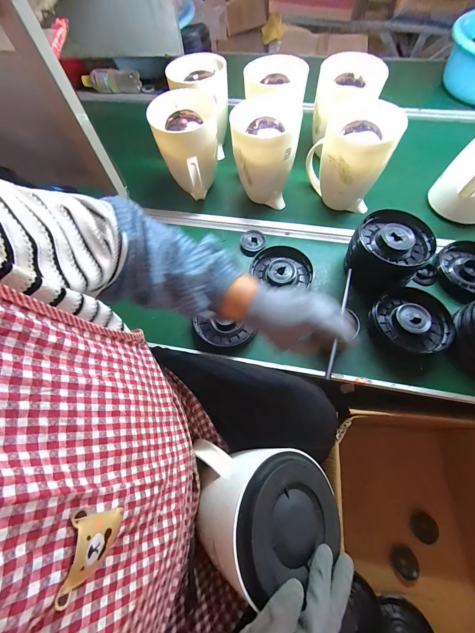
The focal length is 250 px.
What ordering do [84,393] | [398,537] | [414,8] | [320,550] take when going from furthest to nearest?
[414,8]
[398,537]
[320,550]
[84,393]

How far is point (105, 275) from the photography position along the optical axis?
258mm

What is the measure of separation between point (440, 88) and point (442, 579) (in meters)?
1.463

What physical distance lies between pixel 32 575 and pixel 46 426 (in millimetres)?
74

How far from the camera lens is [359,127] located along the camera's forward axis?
525mm

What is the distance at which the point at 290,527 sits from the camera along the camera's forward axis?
10.86 inches

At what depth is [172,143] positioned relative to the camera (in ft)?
1.760

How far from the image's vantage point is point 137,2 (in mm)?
594

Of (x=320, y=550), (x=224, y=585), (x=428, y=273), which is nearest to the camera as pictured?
(x=320, y=550)

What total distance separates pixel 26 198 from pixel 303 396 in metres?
0.411

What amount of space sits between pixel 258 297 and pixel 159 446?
19.9 cm

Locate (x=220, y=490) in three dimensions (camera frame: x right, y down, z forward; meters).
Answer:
(-0.021, 0.220, 0.322)

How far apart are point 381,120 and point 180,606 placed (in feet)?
2.763

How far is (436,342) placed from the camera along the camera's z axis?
0.481 meters

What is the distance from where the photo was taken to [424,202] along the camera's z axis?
698 mm

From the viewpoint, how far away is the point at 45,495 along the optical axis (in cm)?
14.3

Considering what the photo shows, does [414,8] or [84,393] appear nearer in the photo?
[84,393]

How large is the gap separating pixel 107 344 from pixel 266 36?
220.8cm

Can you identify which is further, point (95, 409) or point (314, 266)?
point (314, 266)

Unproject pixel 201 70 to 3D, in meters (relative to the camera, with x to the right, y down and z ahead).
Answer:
(-0.084, -0.577, 0.597)

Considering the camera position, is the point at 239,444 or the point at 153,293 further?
the point at 239,444

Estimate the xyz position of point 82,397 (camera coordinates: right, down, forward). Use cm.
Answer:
(-11.6, 6.1, 19.2)

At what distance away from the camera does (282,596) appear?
226 millimetres
